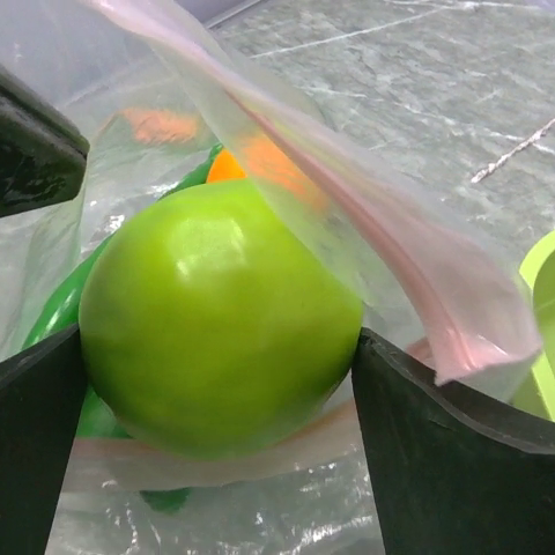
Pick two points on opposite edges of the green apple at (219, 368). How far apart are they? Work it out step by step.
True span ≈ 6.7 cm
Edges: (103, 243), (283, 437)
Span in the image = √((283 − 103)² + (437 − 243)²) = 265 px
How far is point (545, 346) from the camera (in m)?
0.291
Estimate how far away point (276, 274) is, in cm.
11.3
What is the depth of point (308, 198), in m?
0.115
